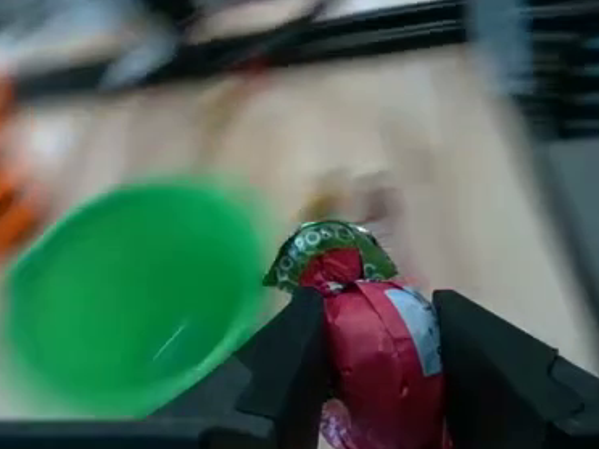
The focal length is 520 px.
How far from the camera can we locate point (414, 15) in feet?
2.099

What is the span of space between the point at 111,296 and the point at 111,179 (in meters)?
0.231

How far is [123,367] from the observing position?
0.379 meters

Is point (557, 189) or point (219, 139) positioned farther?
point (219, 139)

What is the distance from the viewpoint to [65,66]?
2.352 ft

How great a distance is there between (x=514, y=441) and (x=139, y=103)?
2.149ft

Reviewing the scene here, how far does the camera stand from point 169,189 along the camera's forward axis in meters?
0.362

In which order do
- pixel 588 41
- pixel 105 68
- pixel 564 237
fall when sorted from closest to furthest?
pixel 564 237 → pixel 588 41 → pixel 105 68

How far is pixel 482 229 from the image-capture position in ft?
1.448

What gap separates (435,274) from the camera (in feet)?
1.387

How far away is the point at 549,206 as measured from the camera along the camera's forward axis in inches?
17.39

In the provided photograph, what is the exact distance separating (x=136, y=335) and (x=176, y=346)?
0.035 meters

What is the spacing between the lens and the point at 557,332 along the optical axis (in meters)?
0.371

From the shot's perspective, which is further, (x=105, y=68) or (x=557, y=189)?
(x=105, y=68)

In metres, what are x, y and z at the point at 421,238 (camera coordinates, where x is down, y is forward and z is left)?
(0.013, 0.448, -0.106)

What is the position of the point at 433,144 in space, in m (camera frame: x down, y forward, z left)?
(-0.081, 0.516, -0.135)

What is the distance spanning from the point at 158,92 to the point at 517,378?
0.657m

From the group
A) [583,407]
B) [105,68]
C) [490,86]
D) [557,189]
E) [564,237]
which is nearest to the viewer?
[583,407]

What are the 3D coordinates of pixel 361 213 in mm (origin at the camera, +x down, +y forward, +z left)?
(-10, 477, -58)

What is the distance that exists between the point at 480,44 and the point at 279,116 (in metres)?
0.256

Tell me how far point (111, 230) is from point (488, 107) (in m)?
0.389

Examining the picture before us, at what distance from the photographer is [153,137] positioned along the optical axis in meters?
0.607

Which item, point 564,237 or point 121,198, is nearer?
point 121,198
